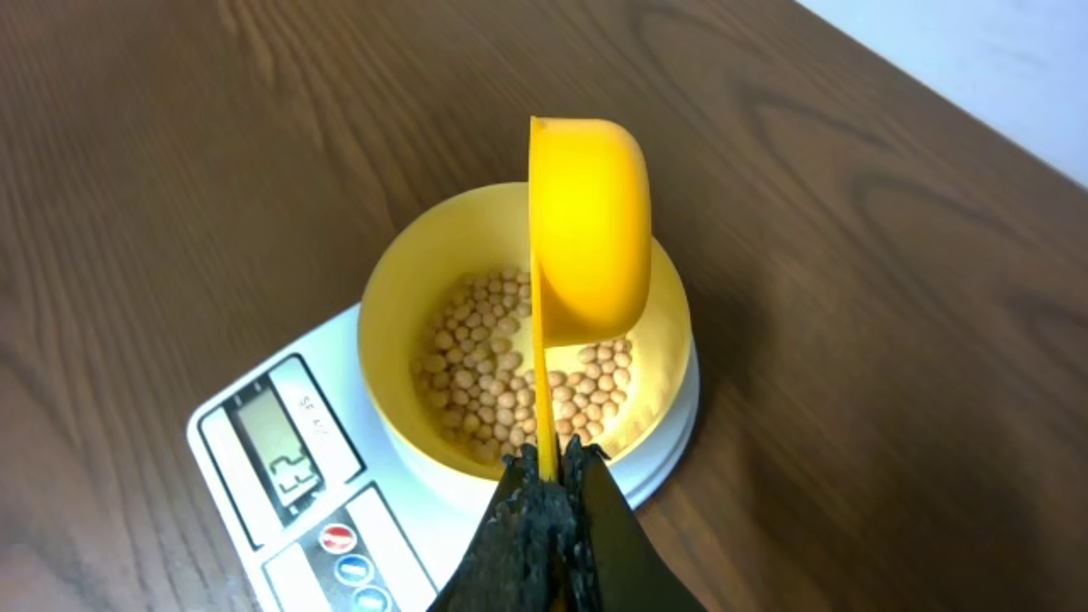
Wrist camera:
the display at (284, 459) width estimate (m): 0.019
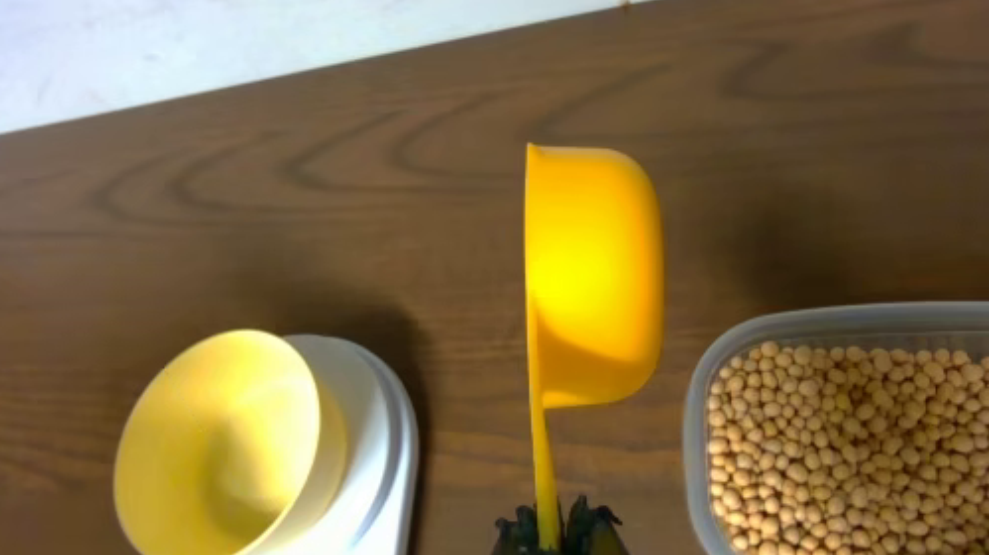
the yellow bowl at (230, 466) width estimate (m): 0.120
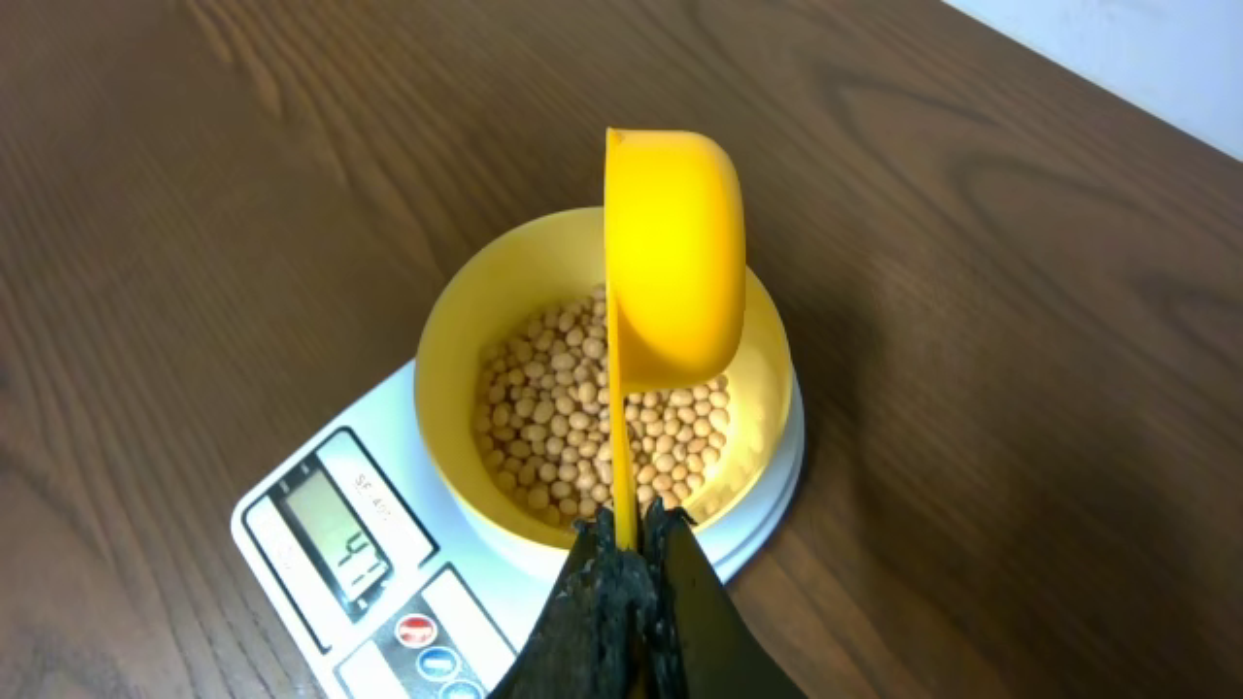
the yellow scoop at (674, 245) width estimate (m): 0.030
